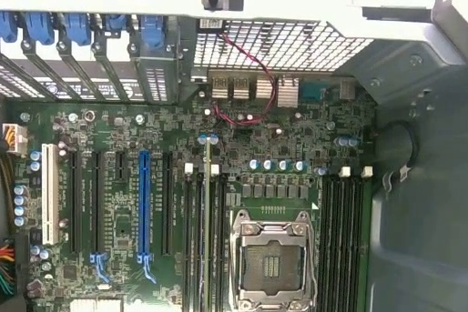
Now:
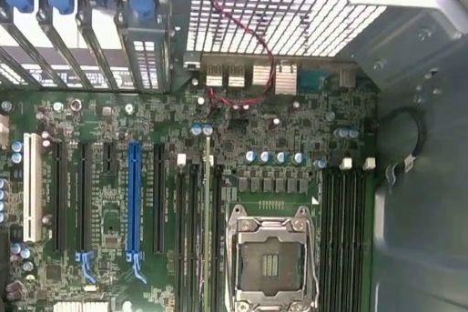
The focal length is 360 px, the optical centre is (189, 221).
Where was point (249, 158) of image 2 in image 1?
[253, 166]
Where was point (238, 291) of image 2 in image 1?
[241, 290]
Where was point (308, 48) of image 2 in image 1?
[309, 65]
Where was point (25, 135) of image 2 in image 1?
[43, 145]
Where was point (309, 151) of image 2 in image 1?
[309, 159]
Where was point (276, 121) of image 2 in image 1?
[278, 131]
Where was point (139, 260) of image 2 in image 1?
[149, 261]
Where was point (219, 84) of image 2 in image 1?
[225, 96]
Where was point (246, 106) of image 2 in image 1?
[250, 117]
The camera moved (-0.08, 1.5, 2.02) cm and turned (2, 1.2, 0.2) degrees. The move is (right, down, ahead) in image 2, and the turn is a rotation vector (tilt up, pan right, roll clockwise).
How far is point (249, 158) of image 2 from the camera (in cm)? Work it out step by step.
Match in image 1: (253, 166)
Lens distortion: small
Corrected for the turn = (253, 166) rotated by (-2, -1.2, -0.2) degrees = (245, 179)
Disparity in y = 179 - 158 = 21 px
Pixels from centre = 179 - 221 = -42 px
Depth = (focal length * move down - pixels from centre * move ahead) / disparity = (360 * 1.5 - (-42) * 2.02) / 21 = (540 - (-84.84)) / 21 = 624.84 / 21 = 29.8 cm
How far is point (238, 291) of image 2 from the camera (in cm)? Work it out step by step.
Match in image 1: (241, 290)
Lens distortion: small
Corrected for the turn = (241, 290) rotated by (-2, -1.2, -0.2) degrees = (234, 303)
Disparity in y = 303 - 291 = 12 px
Pixels from centre = 303 - 221 = 82 px
Depth = (focal length * move down - pixels from centre * move ahead) / disparity = (360 * 1.5 - 82 * 2.02) / 12 = (540 - 165.64) / 12 = 374.36 / 12 = 31.2 cm
